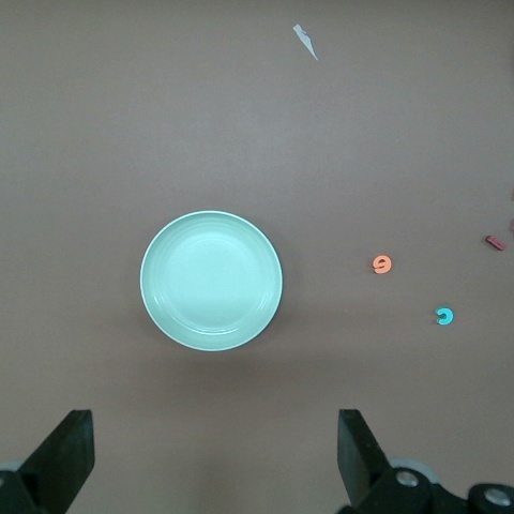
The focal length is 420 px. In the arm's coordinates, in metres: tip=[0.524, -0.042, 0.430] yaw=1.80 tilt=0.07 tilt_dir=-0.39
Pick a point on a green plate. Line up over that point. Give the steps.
Green plate: pixel (210, 272)
Spot straight below the gripper: (248, 261)
Error right in the image ~ -0.055 m
Error up in the image ~ -0.015 m
Image right, in the arm's axes = (cos(yaw), sin(yaw)) = (cos(1.80), sin(1.80)) = (-0.227, 0.974)
Image up, in the arm's axes = (-sin(yaw), cos(yaw)) = (-0.974, -0.227)
Move = error right * image right + error up * image up = -0.055 * (-0.227, 0.974) + (-0.015) * (-0.974, -0.227) = (0.027, -0.050) m
Target = tip + move = (0.524, -0.042) + (0.027, -0.050) = (0.551, -0.092) m
Distance to move = sqrt(0.027**2 + (-0.050)**2) = 0.057 m
Already lined up (within 0.02 m)? 0.057 >= 0.02, so no
